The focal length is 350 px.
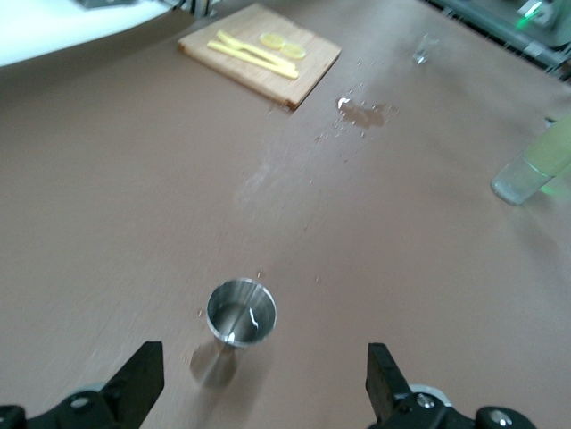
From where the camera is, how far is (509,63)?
138.9 centimetres

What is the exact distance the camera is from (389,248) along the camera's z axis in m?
0.481

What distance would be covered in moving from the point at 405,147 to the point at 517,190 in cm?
22.6

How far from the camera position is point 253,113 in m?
0.574

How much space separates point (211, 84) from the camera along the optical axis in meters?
0.584

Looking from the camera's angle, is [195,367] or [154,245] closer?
[195,367]

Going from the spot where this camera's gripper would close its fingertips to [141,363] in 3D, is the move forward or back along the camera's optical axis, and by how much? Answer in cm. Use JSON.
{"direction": "back", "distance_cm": 3.5}

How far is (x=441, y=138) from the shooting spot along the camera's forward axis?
2.452 ft

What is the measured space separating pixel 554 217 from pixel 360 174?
0.449m

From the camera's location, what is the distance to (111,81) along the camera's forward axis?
19.89 inches

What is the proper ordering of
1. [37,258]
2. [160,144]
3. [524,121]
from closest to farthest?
[37,258] → [160,144] → [524,121]

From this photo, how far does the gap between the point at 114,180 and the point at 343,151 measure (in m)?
0.361

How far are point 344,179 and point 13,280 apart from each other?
42.6cm

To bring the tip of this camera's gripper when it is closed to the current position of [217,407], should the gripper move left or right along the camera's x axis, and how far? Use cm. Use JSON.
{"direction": "left", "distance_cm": 5.0}

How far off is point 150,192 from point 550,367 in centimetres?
54.8

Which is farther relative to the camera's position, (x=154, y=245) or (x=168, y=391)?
(x=154, y=245)

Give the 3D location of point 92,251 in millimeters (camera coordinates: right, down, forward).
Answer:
(-194, 33, 339)

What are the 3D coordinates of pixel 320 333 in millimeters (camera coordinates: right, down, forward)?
(34, 122, 366)

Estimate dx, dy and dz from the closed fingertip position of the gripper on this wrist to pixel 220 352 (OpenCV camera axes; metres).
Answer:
(-0.053, 0.062, 0.156)

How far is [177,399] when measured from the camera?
0.936 ft

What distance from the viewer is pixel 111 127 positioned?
45.0 centimetres

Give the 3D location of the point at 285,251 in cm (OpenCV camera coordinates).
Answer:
(-0.3, 4.0, 41.8)

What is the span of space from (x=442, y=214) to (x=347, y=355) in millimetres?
324

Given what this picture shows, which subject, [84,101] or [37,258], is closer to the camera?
[37,258]

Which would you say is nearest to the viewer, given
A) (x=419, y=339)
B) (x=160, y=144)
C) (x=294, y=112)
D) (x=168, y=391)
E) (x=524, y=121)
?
(x=168, y=391)

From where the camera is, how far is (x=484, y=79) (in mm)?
1136

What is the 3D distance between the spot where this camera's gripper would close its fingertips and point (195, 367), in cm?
17.3
